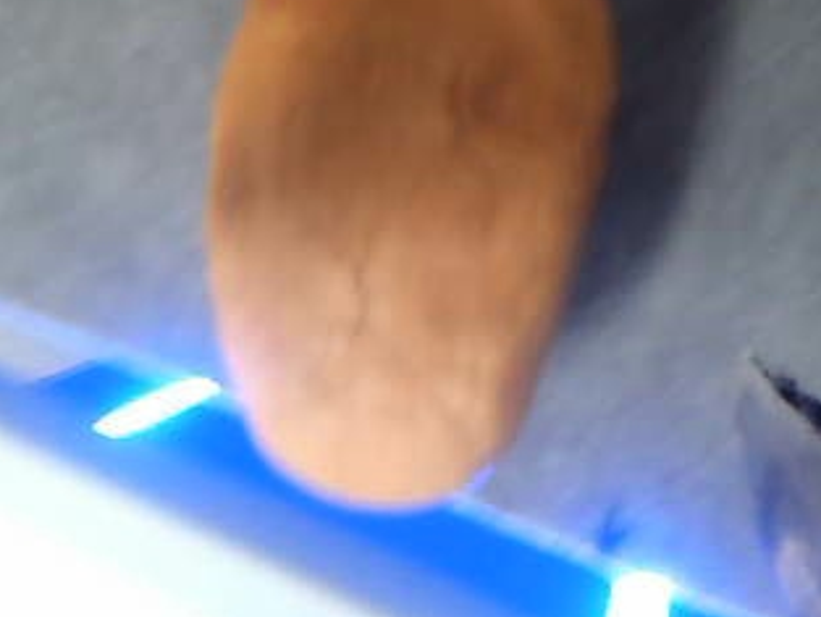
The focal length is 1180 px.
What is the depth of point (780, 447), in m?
0.121
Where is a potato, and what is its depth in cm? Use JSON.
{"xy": [413, 171], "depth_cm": 15.4}
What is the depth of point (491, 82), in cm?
15.2
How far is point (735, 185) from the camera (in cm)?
18.9
